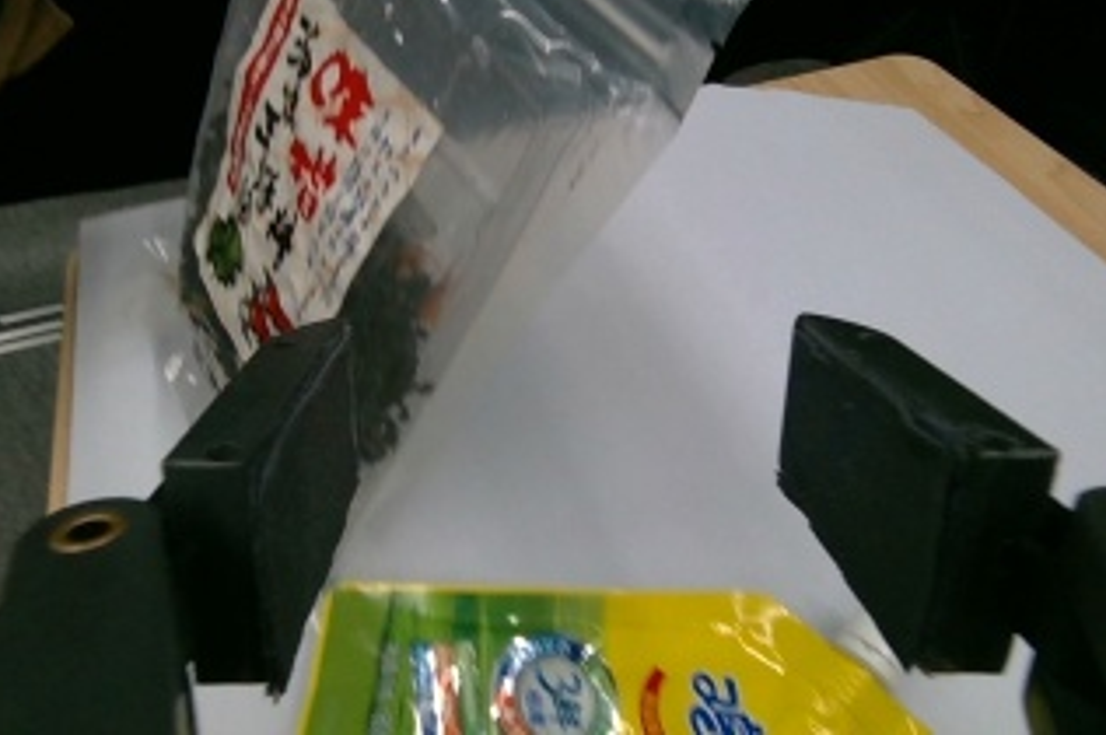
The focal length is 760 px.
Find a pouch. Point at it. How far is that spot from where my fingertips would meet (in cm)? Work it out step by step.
Where the fingertips would meet: pixel (566, 359), depth ~ 11.2 cm
Pouch: pixel (607, 670), depth ~ 25.1 cm
Forward = object depth - fingertip depth = 25.1 - 11.2 = 13.9 cm
Right of the fingertips ~ 2.5 cm
Down from the fingertips ~ 11.1 cm
Straight-line distance = sqrt(forward**2 + right**2 + down**2) = sqrt(13.9**2 + 2.5**2 + 11.1**2) = 18.0 cm
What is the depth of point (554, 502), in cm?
30.6
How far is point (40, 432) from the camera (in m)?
1.140
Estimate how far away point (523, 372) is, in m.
0.349
